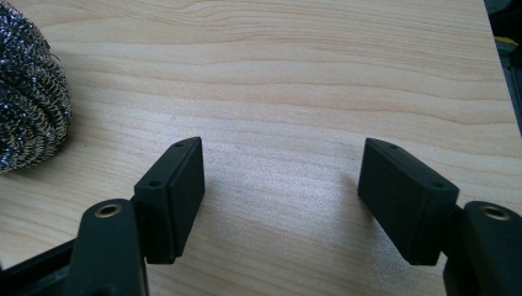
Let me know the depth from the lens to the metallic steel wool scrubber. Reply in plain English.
The distance between the lens and the metallic steel wool scrubber is 99 millimetres.
